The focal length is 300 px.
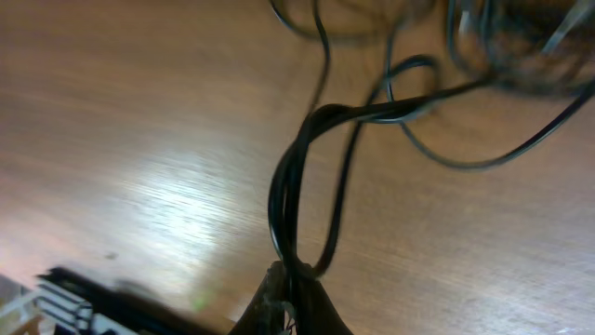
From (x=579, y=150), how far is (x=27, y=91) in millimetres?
476

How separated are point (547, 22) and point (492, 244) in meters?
0.129

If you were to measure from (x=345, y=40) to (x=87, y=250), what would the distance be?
366 mm

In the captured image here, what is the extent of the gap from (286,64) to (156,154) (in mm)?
150

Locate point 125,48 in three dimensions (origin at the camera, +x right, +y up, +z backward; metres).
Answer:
(-0.146, 0.103, -0.260)

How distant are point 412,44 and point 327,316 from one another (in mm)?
170

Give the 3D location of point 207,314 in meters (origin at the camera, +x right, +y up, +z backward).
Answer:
(-0.088, -0.148, -0.304)

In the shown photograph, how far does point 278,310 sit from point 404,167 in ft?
0.518

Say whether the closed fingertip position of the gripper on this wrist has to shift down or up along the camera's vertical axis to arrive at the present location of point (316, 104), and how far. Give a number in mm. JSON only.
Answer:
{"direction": "up", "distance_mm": 78}

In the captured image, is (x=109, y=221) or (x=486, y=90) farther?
(x=109, y=221)

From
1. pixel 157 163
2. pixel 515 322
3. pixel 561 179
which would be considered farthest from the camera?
pixel 157 163

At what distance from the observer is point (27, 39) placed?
30.2 cm

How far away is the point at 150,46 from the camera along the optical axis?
9.84 inches

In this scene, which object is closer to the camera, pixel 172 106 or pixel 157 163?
pixel 172 106

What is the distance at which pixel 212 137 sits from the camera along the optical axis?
0.249 meters

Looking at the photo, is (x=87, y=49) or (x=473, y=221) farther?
(x=87, y=49)

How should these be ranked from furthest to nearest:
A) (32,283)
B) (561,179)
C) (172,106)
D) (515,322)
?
(32,283) > (172,106) > (515,322) > (561,179)

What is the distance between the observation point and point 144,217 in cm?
30.2

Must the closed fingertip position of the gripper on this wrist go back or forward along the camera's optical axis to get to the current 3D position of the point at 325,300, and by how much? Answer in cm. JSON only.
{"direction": "back", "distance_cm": 2.7}

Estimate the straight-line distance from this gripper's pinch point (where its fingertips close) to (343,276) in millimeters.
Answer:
154

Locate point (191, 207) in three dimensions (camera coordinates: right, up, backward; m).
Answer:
(-0.095, -0.036, -0.276)

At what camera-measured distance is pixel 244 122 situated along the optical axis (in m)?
0.235

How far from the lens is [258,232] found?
255mm

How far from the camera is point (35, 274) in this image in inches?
16.15

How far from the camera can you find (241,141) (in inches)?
9.45

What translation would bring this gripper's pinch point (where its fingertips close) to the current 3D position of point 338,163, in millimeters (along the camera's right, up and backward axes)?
(31, 38, -120)

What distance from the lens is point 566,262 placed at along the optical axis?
0.178m
